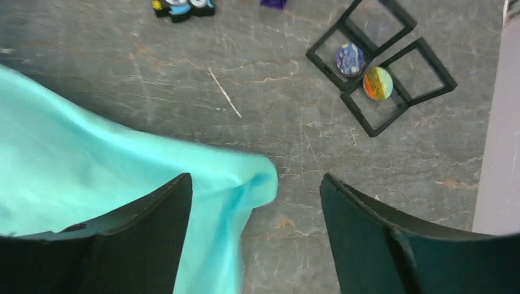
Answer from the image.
Is the fingertip distance to the fabric at (53, 183) shorter than 20 inches? Yes or no? Answer: Yes.
